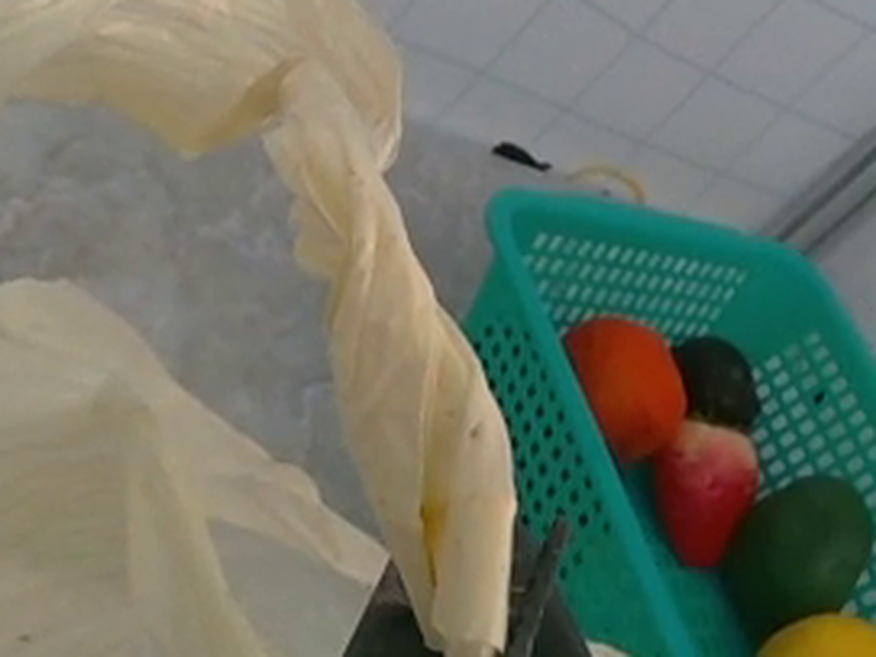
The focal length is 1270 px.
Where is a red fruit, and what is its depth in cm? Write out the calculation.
Location: (703, 477)
Edge pixels: (671, 545), (731, 431)
Span in the image = √((731 − 671)² + (545 − 431)²) = 129 px
True span ≈ 6.7 cm
Depth = focal length × true span / span in the image = 1270 × 6.7 / 129 = 66.0 cm
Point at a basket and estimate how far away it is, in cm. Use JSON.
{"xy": [573, 257], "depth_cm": 65.7}
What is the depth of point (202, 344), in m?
0.576
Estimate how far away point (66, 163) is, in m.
0.602
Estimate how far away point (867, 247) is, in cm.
94.0
